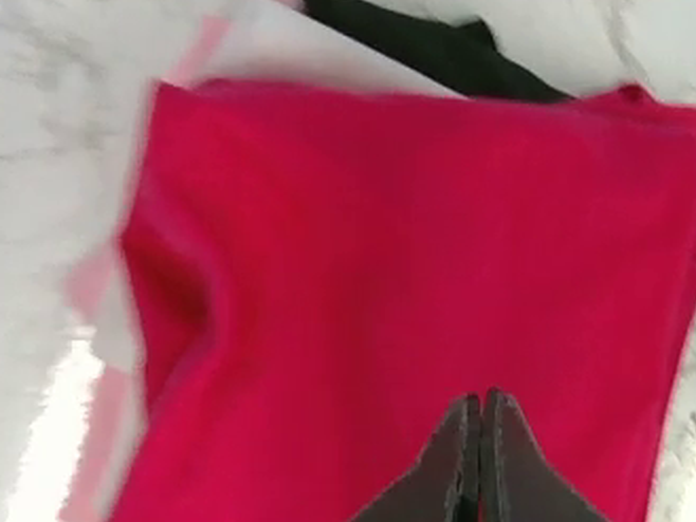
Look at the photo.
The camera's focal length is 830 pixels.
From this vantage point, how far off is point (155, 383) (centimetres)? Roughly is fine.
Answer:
around 28 centimeters
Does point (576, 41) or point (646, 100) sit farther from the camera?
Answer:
point (576, 41)
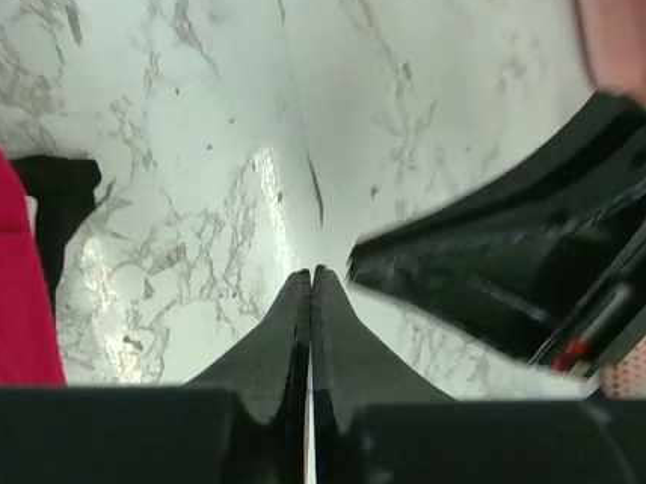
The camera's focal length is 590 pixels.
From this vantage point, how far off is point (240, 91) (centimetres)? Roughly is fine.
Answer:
around 36 centimeters
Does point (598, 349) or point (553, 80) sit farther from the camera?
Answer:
point (553, 80)
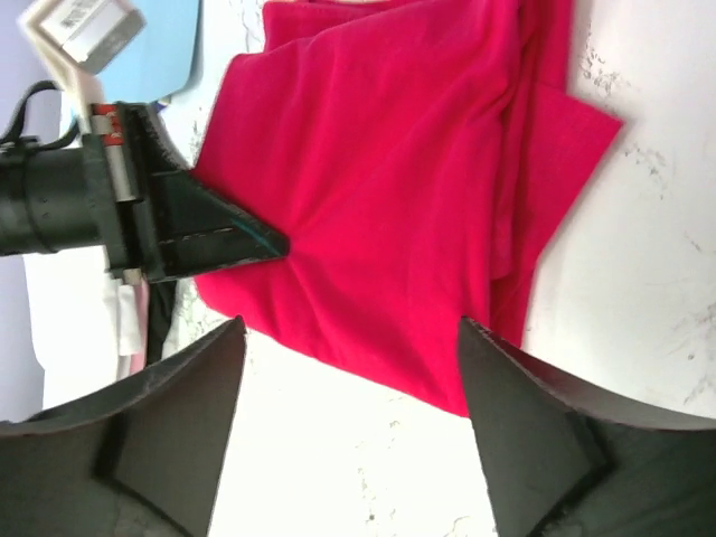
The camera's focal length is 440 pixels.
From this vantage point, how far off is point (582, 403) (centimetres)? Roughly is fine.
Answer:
around 8 centimeters
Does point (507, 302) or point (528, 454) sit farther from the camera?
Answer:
point (507, 302)
